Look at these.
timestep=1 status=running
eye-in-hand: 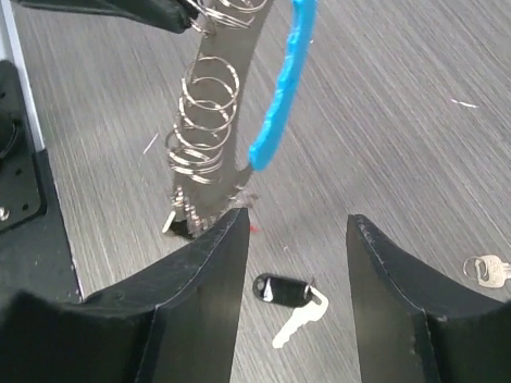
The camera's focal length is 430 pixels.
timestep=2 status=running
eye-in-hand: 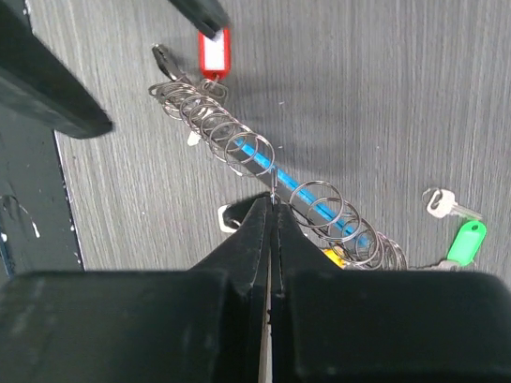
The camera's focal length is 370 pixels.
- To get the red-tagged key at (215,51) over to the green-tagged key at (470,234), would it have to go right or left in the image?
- Right.
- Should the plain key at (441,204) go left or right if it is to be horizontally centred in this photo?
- Left.
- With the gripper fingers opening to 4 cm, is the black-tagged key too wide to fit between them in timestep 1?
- No.
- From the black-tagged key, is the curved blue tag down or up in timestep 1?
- Up.
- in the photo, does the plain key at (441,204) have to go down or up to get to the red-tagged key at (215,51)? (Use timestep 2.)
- Up.
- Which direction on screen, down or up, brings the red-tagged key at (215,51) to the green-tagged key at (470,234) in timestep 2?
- Down.
